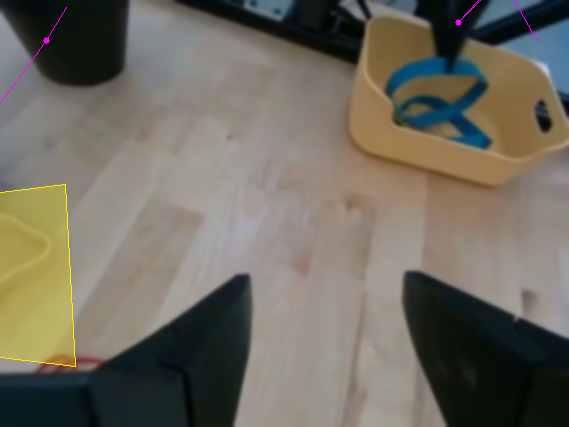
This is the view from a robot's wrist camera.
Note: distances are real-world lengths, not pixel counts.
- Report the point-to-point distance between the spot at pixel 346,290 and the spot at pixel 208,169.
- approx. 16.0 centimeters
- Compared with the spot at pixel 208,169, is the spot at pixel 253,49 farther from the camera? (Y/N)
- Y
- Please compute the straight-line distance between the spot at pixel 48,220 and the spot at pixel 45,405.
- approx. 29.5 centimeters
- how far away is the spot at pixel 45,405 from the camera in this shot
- approx. 3.6 centimeters
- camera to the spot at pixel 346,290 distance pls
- approx. 30.3 centimeters
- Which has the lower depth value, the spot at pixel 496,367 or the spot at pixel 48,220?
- the spot at pixel 496,367
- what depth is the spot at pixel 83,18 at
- approx. 30.9 centimeters
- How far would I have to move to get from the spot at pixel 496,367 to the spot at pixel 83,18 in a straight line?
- approx. 36.3 centimeters
